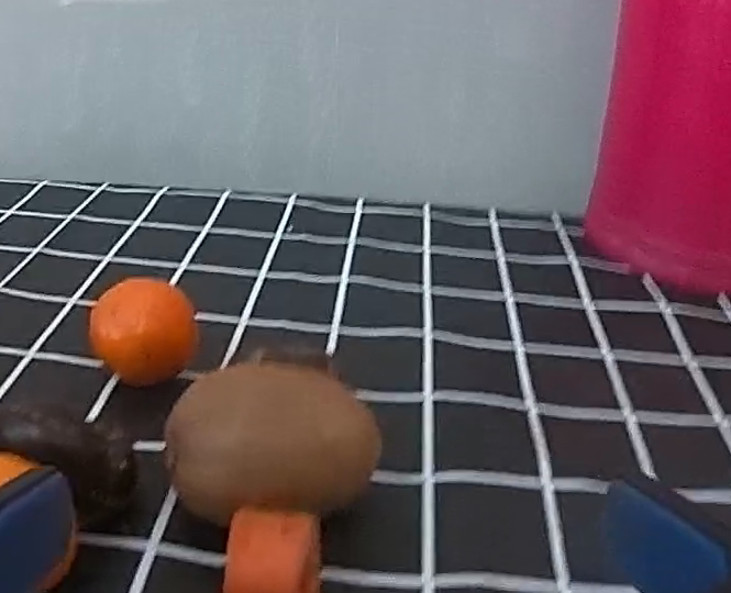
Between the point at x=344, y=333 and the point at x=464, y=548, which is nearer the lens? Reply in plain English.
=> the point at x=464, y=548
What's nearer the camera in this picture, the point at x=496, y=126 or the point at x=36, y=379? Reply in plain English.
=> The point at x=36, y=379, I think.
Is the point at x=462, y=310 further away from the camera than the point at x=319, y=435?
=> yep
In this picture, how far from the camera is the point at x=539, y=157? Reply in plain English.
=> About 508 mm from the camera.
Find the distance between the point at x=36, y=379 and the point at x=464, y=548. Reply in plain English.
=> Just about 171 mm.
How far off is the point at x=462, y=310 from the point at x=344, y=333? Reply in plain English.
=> It comes to 60 mm.
